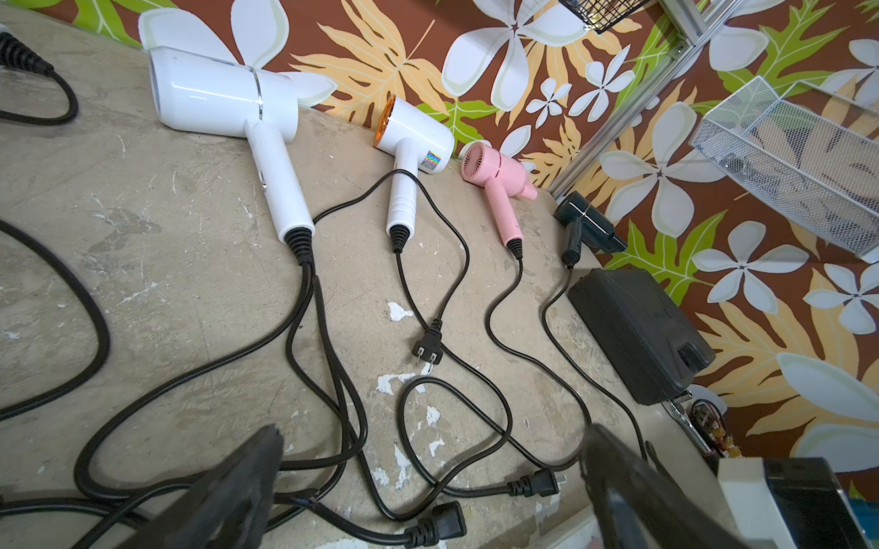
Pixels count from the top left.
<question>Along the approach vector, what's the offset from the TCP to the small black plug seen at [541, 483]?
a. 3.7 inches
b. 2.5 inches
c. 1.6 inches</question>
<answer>a</answer>
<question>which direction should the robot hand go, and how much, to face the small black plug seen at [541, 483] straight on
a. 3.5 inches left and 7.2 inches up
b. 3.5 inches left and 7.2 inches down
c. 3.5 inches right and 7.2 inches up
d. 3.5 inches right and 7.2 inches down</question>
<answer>d</answer>
